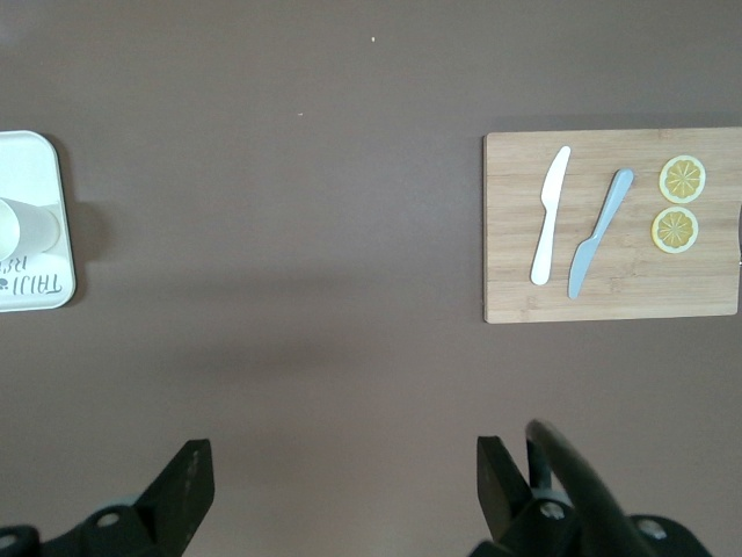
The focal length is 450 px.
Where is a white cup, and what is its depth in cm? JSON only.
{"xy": [29, 229], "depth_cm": 50.5}
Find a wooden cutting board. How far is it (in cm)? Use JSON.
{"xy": [634, 281], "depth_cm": 57.3}
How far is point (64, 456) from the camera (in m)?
0.597
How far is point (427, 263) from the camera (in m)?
0.578
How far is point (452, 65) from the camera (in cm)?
55.2
